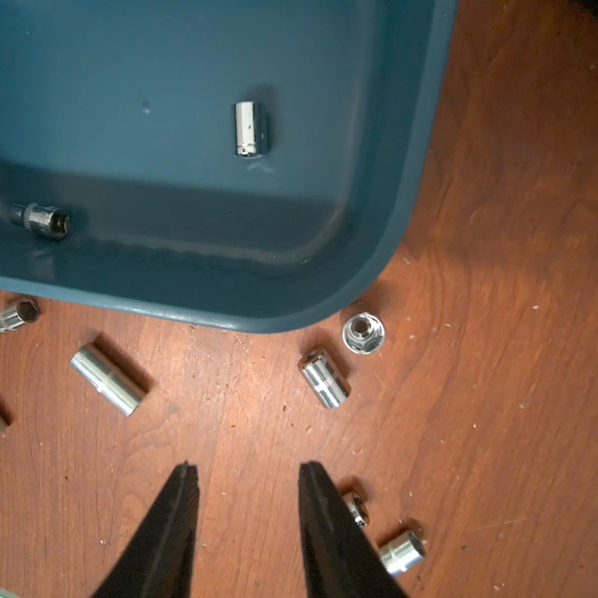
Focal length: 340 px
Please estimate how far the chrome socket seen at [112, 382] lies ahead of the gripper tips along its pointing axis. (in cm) 9.4 centimeters
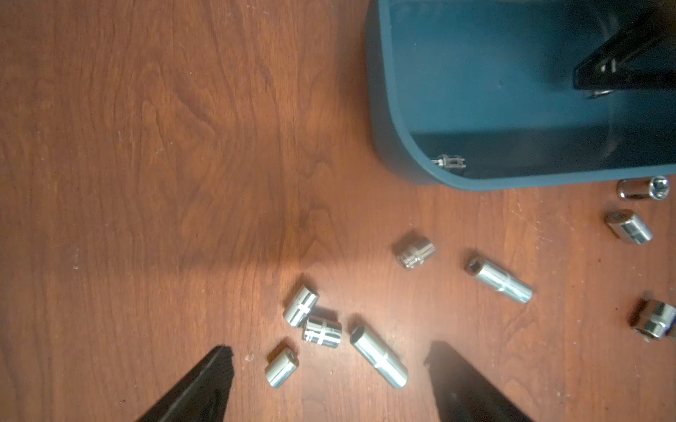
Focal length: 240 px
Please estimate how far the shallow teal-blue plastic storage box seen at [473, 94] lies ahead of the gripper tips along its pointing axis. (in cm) 14.9 centimeters
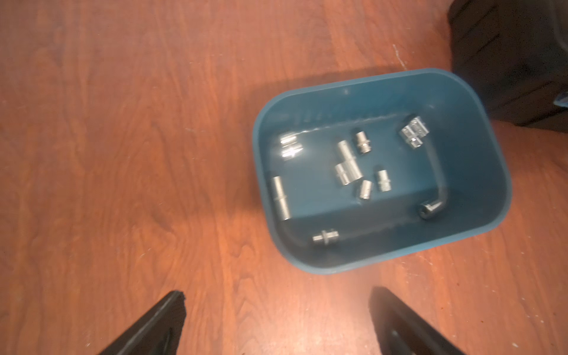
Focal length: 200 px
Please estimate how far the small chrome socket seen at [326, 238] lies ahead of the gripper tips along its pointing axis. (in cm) 10.9 centimeters
